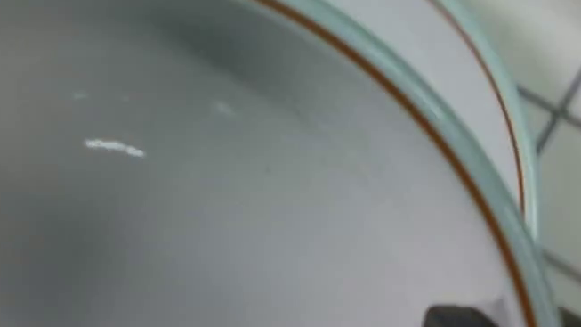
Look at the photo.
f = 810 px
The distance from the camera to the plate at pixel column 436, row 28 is 25.5cm.
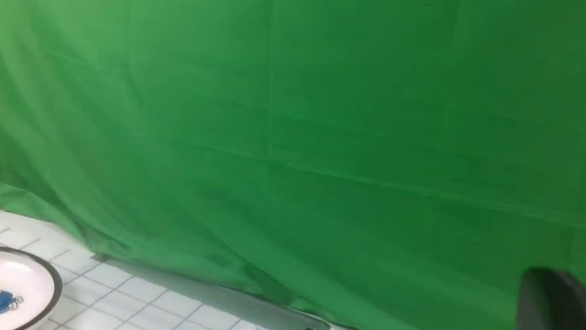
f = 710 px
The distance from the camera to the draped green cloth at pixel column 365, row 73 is 67.9cm.
